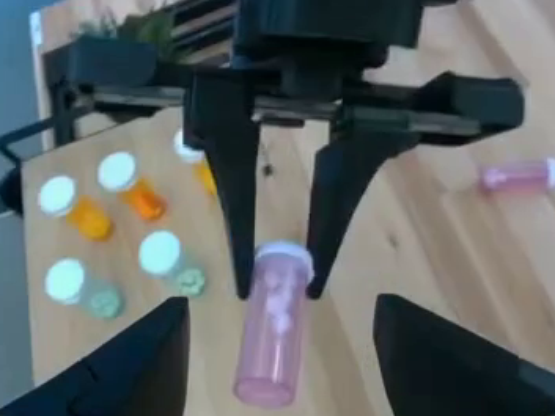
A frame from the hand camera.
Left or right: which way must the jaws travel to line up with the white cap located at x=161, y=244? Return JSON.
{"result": "left"}
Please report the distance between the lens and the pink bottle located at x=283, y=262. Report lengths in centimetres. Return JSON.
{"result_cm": 20.3}
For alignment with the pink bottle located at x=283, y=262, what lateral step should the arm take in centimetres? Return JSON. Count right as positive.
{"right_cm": 0.9}
